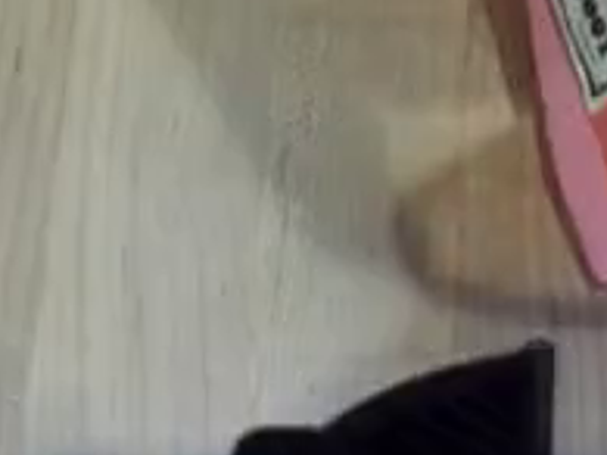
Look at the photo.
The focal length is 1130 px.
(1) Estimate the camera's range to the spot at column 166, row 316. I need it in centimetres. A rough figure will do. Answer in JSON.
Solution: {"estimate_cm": 27}
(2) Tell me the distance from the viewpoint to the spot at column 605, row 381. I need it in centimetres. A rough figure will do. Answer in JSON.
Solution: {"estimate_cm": 26}
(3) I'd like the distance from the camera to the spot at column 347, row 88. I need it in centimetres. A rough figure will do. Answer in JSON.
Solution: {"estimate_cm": 28}
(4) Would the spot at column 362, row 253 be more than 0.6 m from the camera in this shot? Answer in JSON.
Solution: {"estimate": false}
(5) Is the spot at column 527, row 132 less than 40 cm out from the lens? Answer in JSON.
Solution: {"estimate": true}
